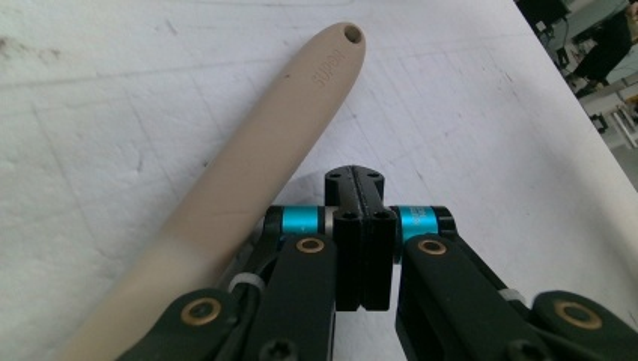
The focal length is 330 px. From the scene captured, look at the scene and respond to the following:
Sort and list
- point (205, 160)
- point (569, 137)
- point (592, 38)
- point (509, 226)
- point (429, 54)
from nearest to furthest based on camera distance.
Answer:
point (205, 160)
point (509, 226)
point (429, 54)
point (569, 137)
point (592, 38)

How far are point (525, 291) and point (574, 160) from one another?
19.3 cm

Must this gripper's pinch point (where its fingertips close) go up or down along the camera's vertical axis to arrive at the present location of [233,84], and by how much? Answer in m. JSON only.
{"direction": "up", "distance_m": 0.039}

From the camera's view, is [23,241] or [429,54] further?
[429,54]

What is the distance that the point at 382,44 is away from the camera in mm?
173

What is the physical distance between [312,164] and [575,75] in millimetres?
3720

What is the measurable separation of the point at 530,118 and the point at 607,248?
0.116 meters

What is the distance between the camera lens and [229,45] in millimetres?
112

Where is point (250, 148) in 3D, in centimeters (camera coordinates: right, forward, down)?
(-1.6, 7.8, -0.8)

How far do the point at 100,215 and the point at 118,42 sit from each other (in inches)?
1.95

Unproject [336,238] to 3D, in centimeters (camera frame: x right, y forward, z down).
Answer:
(0.4, 7.3, 1.3)

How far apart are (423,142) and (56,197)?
0.141 meters

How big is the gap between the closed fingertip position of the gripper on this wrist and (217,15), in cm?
7.9

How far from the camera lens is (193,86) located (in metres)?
0.098

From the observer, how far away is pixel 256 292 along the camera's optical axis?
0.060 m

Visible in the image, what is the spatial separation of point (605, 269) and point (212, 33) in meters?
0.292

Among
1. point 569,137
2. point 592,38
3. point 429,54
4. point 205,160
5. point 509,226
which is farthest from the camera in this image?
point 592,38

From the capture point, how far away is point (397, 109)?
157 millimetres

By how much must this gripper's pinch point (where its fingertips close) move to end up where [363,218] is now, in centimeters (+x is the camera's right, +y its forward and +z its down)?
(0.1, -3.8, 0.1)

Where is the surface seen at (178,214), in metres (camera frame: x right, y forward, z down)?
(-0.029, 0.068, 0.007)

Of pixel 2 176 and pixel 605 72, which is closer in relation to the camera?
pixel 2 176

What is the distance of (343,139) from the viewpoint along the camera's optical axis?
12.7 cm

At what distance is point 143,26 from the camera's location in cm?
9.6

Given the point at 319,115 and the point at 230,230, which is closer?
the point at 230,230

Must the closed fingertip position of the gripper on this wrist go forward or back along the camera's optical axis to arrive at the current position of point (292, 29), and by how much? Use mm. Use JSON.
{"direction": "forward", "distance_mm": 21}

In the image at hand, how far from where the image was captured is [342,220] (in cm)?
7.3

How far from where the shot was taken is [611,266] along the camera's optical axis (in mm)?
240
